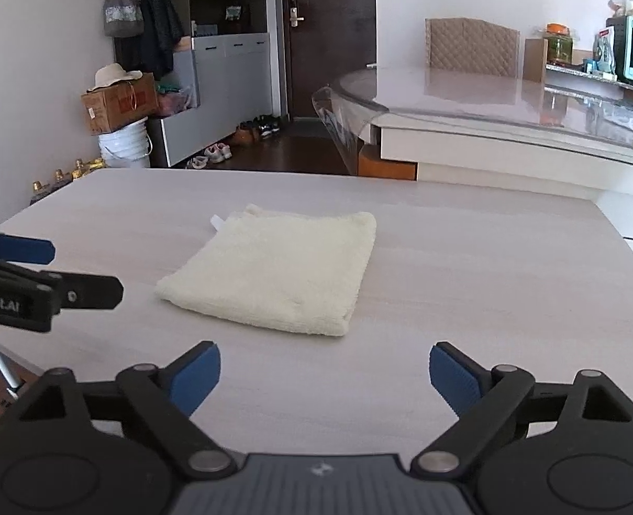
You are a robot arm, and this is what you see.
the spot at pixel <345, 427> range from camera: 7.3 inches
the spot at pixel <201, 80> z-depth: 92.8 inches
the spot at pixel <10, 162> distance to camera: 56.2 inches
